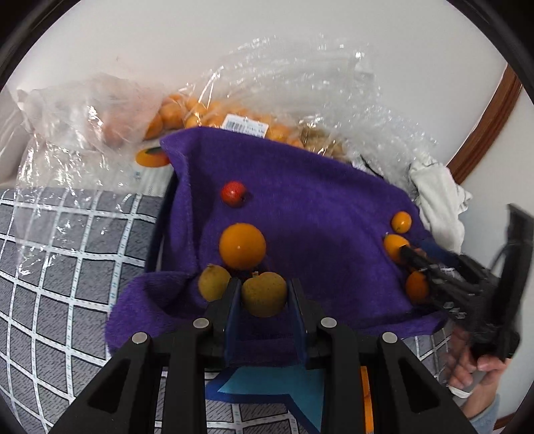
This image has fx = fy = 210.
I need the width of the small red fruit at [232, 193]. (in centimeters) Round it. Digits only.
2
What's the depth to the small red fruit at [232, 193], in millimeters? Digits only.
172
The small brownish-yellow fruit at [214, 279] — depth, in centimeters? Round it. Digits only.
12
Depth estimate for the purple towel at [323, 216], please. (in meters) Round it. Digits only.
0.22
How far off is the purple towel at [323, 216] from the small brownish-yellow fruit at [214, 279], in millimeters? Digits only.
144
